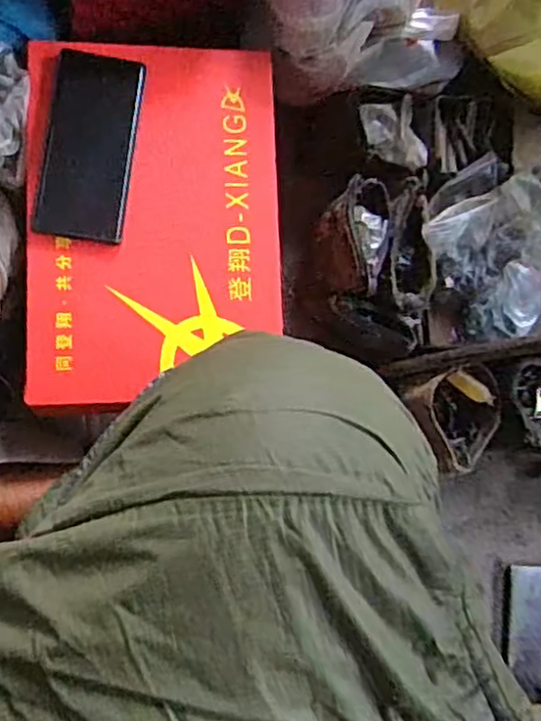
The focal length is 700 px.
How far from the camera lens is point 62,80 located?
0.55 m

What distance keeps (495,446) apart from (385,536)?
0.45m

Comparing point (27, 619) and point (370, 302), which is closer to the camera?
point (27, 619)

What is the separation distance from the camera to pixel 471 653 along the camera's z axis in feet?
1.07

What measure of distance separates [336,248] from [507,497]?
31.1cm

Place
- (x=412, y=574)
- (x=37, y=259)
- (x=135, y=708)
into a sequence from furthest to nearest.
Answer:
(x=37, y=259), (x=412, y=574), (x=135, y=708)

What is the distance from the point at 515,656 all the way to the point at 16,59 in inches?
28.41

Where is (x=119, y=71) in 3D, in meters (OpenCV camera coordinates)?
(-0.129, -0.247, 0.563)

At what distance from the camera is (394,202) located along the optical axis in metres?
0.63

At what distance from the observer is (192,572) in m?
0.28

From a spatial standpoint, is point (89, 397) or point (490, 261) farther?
point (490, 261)

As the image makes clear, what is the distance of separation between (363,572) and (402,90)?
0.50 metres

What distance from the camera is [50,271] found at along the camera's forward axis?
55.5 centimetres

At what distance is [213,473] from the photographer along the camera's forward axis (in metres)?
0.28

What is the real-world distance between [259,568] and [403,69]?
1.698 ft

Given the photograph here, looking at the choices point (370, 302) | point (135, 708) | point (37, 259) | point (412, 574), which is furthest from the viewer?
point (370, 302)

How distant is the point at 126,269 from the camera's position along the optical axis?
22.58 inches

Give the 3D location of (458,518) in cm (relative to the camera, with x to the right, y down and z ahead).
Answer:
(18.2, 15.2, 72.8)

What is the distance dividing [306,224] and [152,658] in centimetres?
49.7

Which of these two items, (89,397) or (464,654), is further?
(89,397)

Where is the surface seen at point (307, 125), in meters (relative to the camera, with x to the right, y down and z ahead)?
(0.035, -0.235, 0.678)

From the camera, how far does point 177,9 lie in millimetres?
589

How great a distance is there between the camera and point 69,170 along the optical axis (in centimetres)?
55.6
